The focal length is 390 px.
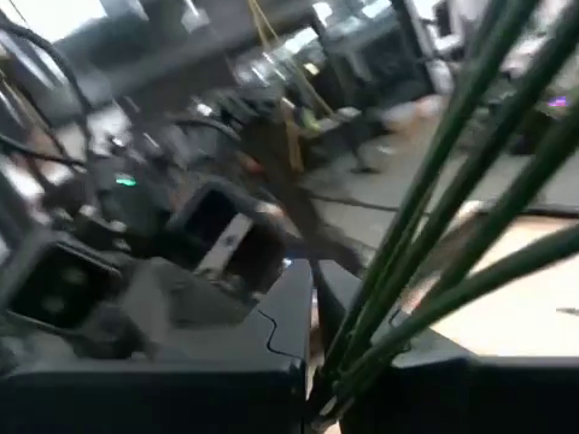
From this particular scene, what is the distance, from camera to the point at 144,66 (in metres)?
3.700

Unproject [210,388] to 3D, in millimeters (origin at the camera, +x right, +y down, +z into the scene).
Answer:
(-7, 15, 33)

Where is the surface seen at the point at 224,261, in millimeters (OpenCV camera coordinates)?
(-34, 23, 206)

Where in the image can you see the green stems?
(443, 205)

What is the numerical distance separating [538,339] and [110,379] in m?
0.555

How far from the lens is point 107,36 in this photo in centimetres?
351.3

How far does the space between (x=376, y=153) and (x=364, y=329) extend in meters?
4.941

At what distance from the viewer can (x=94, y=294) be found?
0.204m

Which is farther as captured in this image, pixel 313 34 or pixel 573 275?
pixel 313 34

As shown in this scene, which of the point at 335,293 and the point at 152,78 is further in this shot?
the point at 152,78

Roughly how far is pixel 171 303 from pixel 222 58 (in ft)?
13.684

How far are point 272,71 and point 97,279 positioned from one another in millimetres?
4287

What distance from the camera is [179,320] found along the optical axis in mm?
179

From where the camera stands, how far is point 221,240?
8.20 inches

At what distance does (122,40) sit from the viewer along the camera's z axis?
3.567 metres

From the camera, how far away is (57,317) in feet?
0.644

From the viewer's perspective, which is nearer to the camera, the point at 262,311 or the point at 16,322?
the point at 262,311

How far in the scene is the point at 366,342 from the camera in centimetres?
6.6
